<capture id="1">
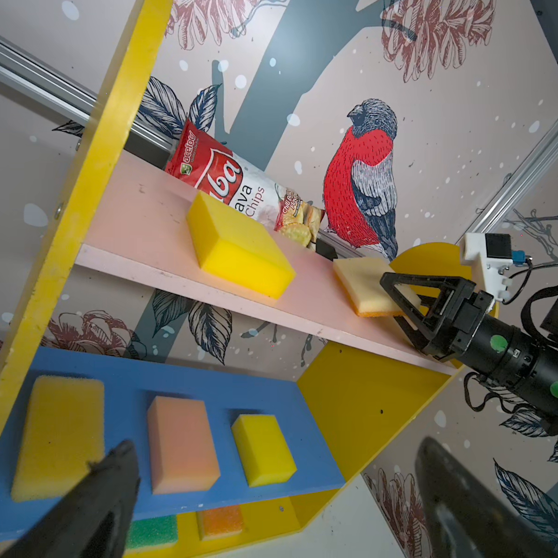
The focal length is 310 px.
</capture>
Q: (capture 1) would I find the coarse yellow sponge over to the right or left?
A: left
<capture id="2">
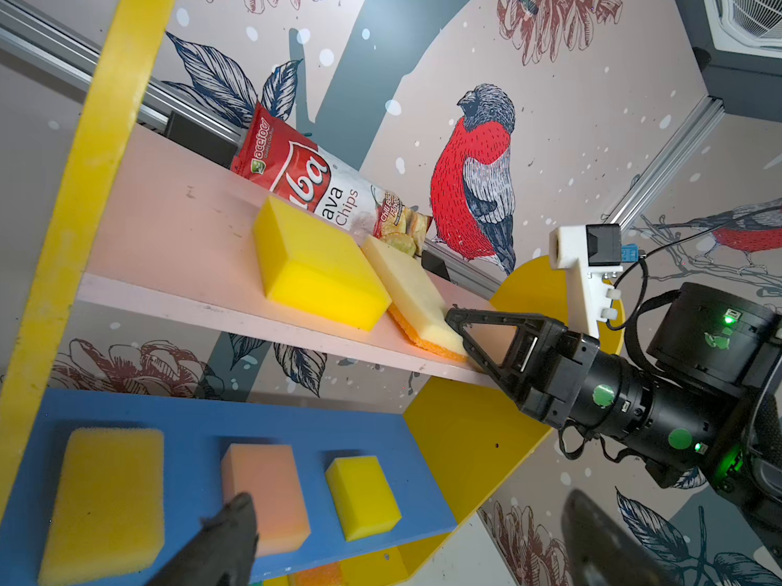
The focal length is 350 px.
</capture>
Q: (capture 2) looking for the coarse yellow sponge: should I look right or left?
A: left
